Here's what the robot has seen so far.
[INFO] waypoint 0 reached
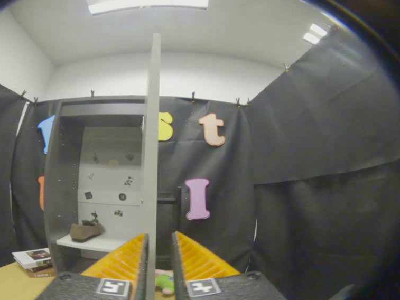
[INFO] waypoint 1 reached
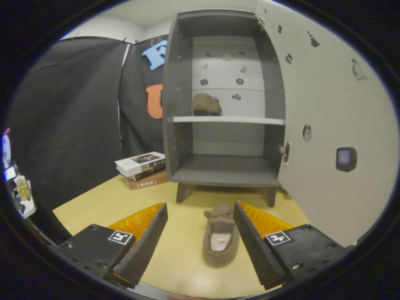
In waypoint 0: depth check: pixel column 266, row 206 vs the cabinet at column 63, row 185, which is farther pixel column 266, row 206
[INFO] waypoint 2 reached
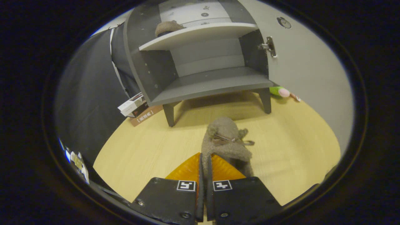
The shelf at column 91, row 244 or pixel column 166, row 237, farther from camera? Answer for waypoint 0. pixel column 166, row 237
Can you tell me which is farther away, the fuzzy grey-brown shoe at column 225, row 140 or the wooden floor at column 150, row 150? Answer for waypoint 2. wooden floor
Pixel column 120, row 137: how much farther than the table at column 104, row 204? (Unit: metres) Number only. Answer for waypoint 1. 0.512
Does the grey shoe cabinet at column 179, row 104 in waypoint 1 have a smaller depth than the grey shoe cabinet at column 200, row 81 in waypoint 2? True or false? false
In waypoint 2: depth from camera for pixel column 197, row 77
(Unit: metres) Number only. 0.389
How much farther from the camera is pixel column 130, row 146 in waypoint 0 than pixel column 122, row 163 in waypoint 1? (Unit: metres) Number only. 0.218
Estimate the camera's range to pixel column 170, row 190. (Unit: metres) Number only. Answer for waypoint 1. 0.567
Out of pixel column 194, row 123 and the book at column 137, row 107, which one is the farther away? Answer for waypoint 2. book at column 137, row 107
